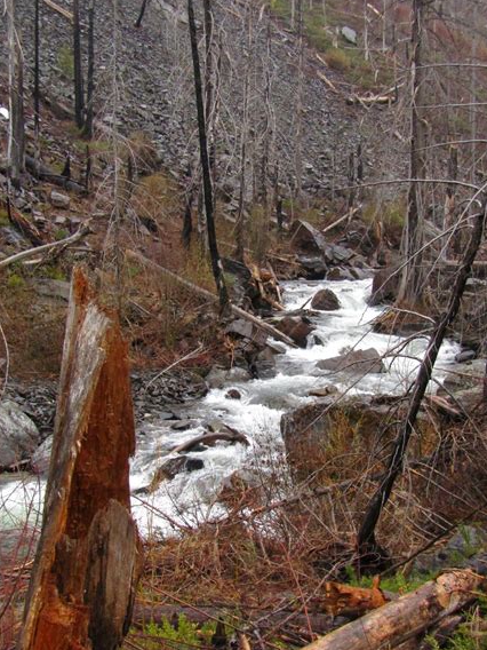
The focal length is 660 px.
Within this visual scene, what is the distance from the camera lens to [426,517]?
5.23 meters

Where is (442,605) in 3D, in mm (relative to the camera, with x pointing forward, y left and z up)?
(3390, -1034, -1455)

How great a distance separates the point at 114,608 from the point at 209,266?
12845 millimetres

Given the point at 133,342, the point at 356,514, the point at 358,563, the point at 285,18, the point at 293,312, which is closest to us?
the point at 358,563

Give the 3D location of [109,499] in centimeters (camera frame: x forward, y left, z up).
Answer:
(262, 53, -69)

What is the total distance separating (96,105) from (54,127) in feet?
10.5

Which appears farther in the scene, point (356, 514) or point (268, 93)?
point (268, 93)

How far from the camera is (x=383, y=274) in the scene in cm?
1514

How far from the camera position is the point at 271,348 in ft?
43.4

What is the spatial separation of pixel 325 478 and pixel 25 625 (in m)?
4.45

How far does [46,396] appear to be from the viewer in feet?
34.1

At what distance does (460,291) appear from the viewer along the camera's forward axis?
12.3 ft

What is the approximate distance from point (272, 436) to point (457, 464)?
326cm

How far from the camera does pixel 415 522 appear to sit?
5.10 meters

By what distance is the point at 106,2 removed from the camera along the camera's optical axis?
34.6m

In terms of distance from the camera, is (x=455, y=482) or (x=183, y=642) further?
(x=455, y=482)

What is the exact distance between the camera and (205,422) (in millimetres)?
10051

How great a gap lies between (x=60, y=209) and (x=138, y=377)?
725 centimetres

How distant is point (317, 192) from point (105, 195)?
18.1 m

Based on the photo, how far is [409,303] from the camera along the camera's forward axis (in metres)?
12.2

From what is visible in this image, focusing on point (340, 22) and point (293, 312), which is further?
point (340, 22)

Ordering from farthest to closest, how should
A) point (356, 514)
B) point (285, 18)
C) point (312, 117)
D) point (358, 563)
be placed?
point (285, 18) → point (312, 117) → point (356, 514) → point (358, 563)

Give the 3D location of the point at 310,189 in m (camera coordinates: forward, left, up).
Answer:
(29.00, -2.93, 5.93)
